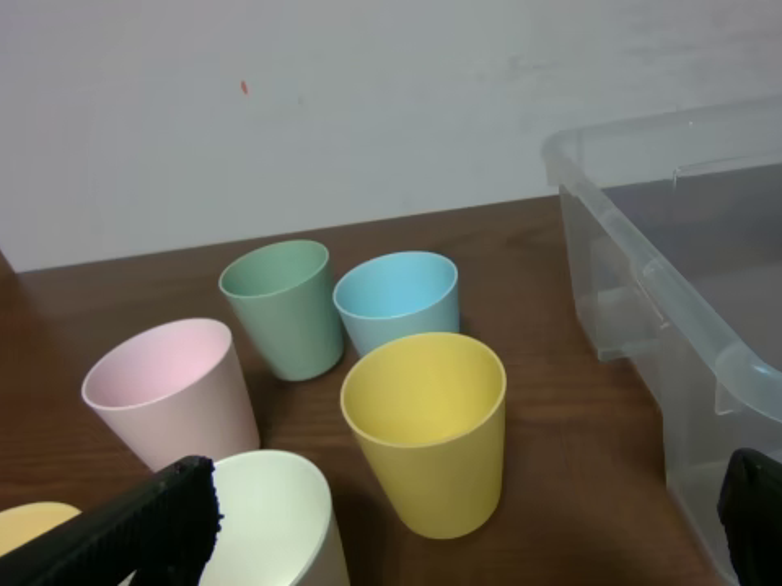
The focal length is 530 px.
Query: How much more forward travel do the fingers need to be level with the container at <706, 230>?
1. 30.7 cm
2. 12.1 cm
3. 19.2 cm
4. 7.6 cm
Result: 1
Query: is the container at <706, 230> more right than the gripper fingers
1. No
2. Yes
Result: 2
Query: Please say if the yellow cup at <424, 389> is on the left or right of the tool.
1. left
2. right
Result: 1
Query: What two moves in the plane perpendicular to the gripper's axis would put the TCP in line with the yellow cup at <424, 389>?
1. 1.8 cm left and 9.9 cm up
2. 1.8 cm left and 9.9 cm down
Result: 2
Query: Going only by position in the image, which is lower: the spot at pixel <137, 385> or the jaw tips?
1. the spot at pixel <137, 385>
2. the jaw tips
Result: 2
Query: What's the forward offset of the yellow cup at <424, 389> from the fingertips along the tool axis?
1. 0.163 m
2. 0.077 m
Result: 1
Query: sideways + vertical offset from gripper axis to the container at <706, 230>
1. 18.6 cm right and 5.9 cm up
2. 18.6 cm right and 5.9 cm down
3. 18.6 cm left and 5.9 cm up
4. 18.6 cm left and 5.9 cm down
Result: 2
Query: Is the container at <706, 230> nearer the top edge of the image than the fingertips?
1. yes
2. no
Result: 1
